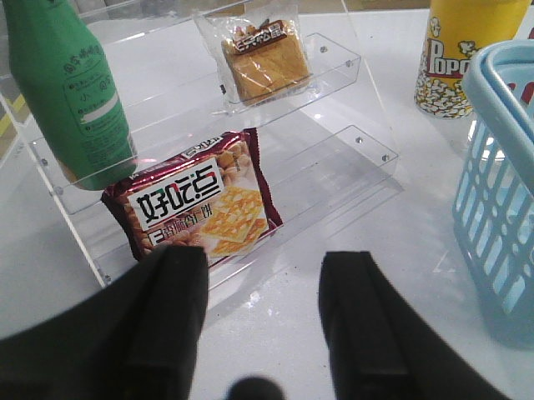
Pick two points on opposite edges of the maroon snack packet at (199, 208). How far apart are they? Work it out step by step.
Physical span ≈ 13.7 cm
Edge pixels: (130, 241), (265, 178)
Span in pixels = √((265 − 130)² + (241 − 178)²) = 149 px
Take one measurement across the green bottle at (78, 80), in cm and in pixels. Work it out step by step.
Physical span ≈ 6.5 cm
Edge pixels: (28, 106), (108, 66)
Span in pixels = √((108 − 28)² + (106 − 66)²) = 89 px
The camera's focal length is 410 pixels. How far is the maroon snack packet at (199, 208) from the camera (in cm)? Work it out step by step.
Depth = focal length × physical span ÷ span in pixels = 410 × 13.7 ÷ 149 = 37.7 cm
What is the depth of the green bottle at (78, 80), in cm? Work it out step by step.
Depth = focal length × physical span ÷ span in pixels = 410 × 6.5 ÷ 89 = 29.9 cm
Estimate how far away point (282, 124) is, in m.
0.592
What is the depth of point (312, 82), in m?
0.442
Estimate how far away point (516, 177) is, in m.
0.303
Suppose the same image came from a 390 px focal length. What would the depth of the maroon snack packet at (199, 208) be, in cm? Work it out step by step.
Depth = focal length × physical span ÷ span in pixels = 390 × 13.7 ÷ 149 = 35.9 cm
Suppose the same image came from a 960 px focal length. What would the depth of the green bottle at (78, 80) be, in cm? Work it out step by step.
Depth = focal length × physical span ÷ span in pixels = 960 × 6.5 ÷ 89 = 70.1 cm
